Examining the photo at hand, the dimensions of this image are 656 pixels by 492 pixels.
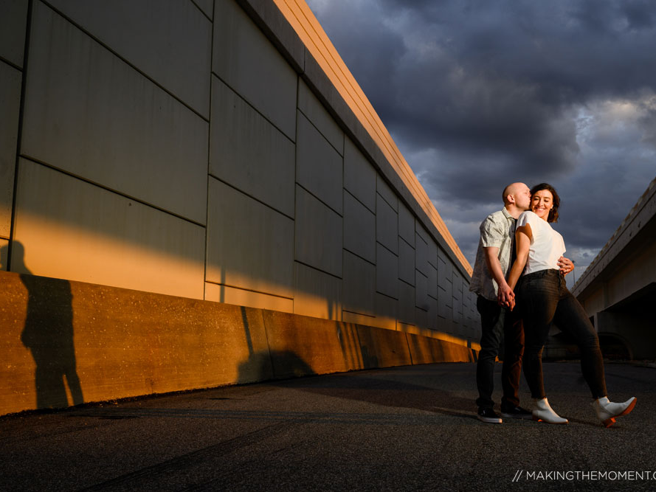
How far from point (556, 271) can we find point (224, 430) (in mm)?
2642

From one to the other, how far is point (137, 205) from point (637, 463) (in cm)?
542

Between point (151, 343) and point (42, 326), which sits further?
point (151, 343)

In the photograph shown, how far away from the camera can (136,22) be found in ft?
23.1

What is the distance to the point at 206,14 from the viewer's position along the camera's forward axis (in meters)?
8.77

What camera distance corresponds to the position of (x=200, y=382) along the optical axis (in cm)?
666

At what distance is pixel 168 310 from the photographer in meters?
6.34

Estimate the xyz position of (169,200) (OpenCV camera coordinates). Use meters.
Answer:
(-1.89, -0.55, 7.43)

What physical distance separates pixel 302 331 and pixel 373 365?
4285mm

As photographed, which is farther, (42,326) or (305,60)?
(305,60)

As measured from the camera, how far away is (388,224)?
826 inches

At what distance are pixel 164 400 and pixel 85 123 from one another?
2783 millimetres

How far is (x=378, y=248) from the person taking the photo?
62.7 feet

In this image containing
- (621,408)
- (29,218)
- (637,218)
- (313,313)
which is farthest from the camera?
(637,218)

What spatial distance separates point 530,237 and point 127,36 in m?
4.90

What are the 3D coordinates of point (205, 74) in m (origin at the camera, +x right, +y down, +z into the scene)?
(-1.69, -2.38, 8.59)

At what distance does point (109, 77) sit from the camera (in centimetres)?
649

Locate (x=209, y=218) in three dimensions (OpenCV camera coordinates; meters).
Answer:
(-1.60, -0.37, 8.35)

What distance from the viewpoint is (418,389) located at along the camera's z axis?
7.52m

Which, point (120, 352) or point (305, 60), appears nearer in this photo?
point (120, 352)

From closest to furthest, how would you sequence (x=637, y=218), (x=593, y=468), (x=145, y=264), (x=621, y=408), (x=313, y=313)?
1. (x=593, y=468)
2. (x=621, y=408)
3. (x=145, y=264)
4. (x=313, y=313)
5. (x=637, y=218)

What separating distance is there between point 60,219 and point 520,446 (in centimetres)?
433

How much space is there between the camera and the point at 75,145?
5917 mm
